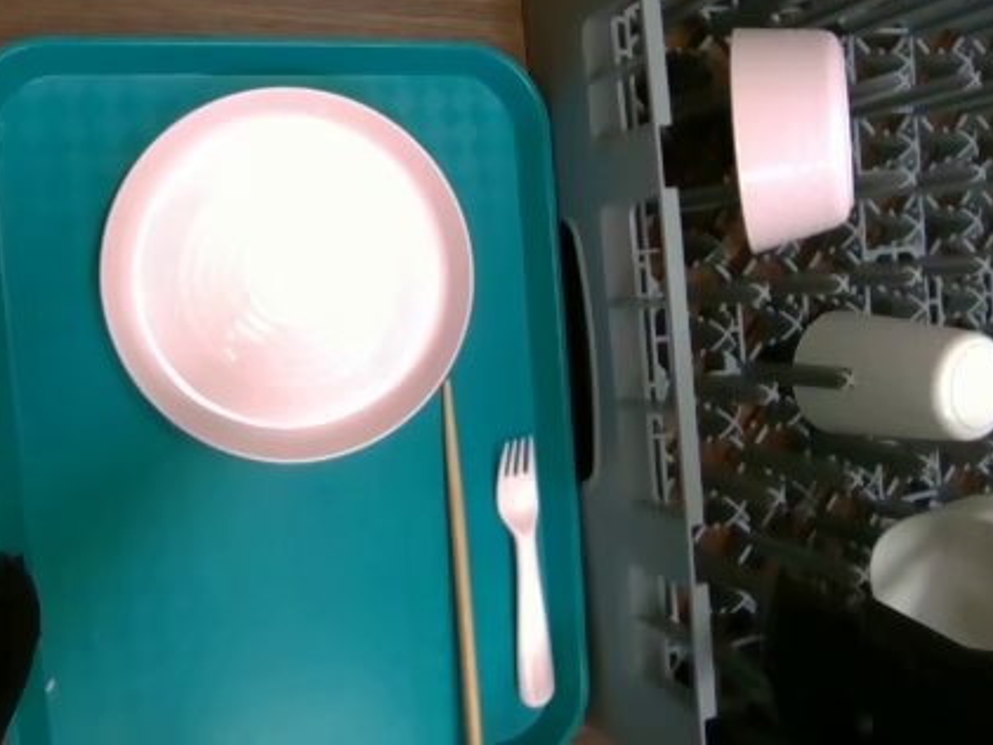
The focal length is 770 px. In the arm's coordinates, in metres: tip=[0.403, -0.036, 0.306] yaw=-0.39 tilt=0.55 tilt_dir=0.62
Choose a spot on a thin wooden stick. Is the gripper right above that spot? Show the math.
Thin wooden stick: at (458, 557)
Going straight down, the gripper lands at: (209, 391)
Gap right in the image ≈ 0.134 m
Gap up in the image ≈ -0.093 m
Image right, in the arm's axes = (cos(yaw), sin(yaw)) = (cos(-0.39), sin(-0.39)) = (0.925, -0.380)
Image up, in the arm's axes = (-sin(yaw), cos(yaw)) = (0.380, 0.925)
Move = gap right · image right + gap up · image up = 0.134 · (0.925, -0.380) + (-0.093) · (0.380, 0.925) = (0.089, -0.137) m
Target = tip + move = (0.403, -0.036) + (0.089, -0.137) = (0.492, -0.173) m
Length of the move = √(0.089² + (-0.137)²) = 0.163 m
Lined up (within 0.02 m)? 0.163 ≥ 0.02, so no
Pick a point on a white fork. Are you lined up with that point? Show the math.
White fork: at (524, 569)
Going straight down, the gripper lands at: (209, 391)
Gap right in the image ≈ 0.175 m
Gap up in the image ≈ -0.103 m
Image right, in the arm's axes = (cos(yaw), sin(yaw)) = (cos(-0.39), sin(-0.39)) = (0.925, -0.380)
Image up, in the arm's axes = (-sin(yaw), cos(yaw)) = (0.380, 0.925)
Move = gap right · image right + gap up · image up = 0.175 · (0.925, -0.380) + (-0.103) · (0.380, 0.925) = (0.123, -0.162) m
Target = tip + move = (0.403, -0.036) + (0.123, -0.162) = (0.526, -0.198) m
Length of the move = √(0.123² + (-0.162)²) = 0.203 m
Lined up (within 0.02 m)? 0.203 ≥ 0.02, so no
